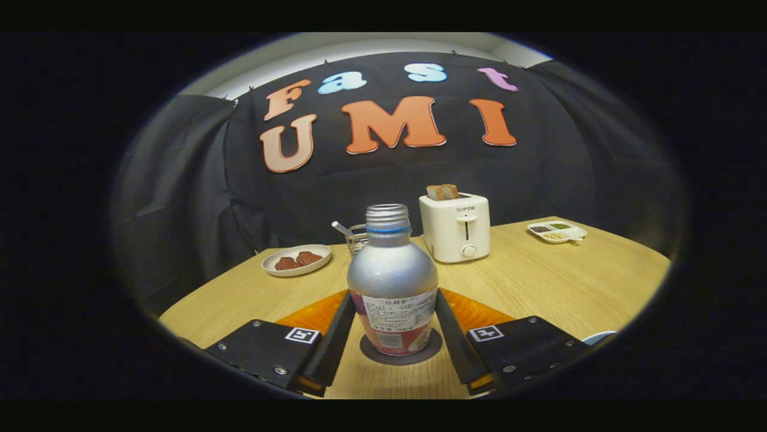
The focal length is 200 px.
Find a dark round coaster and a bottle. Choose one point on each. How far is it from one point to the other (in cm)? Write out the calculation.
Dark round coaster: at (424, 354), depth ≈ 14.9 cm
Bottle: at (392, 269), depth ≈ 11.1 cm
Gap across the image ≈ 12.2 cm
Depth gap = 14.9 - 11.1 = 3.8 cm
Straight-line distance = √(gap across the image² + depth gap²) = √(12.2² + 3.8²) = 12.8 cm
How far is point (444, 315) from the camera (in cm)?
10.9
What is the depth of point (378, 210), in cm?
11.7
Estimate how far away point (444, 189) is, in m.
0.412
